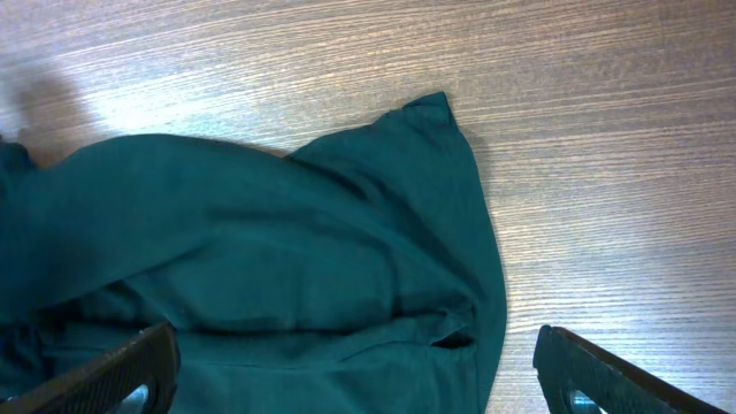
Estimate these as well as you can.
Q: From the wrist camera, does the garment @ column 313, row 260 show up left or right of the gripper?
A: Going by the photo, left.
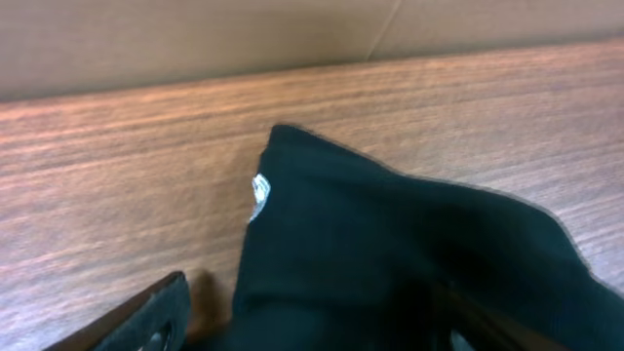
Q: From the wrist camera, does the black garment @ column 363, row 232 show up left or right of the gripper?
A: Going by the photo, right.
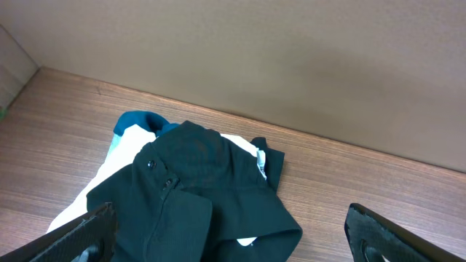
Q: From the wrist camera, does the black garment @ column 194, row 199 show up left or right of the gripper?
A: Going by the photo, left.
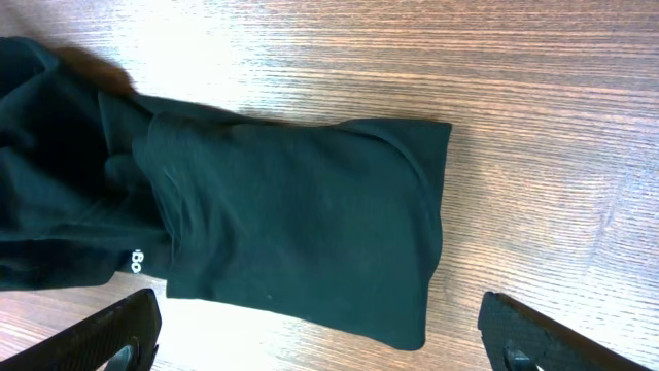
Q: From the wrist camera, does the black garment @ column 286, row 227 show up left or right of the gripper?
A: Going by the photo, left.
